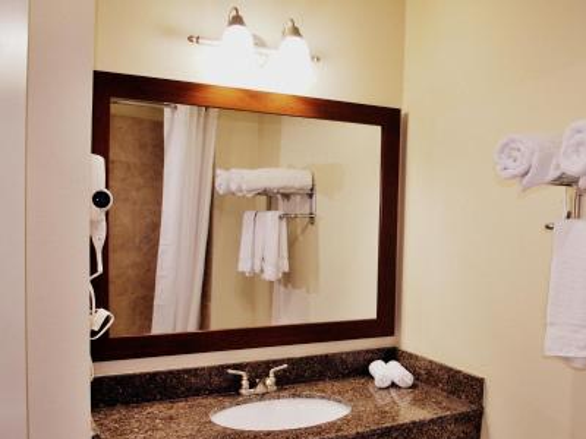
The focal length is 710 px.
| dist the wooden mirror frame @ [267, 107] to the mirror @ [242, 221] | 0.4 m |
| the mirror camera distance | 2.2 m |
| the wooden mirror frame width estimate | 1.1 m |
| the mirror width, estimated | 0.9 m |
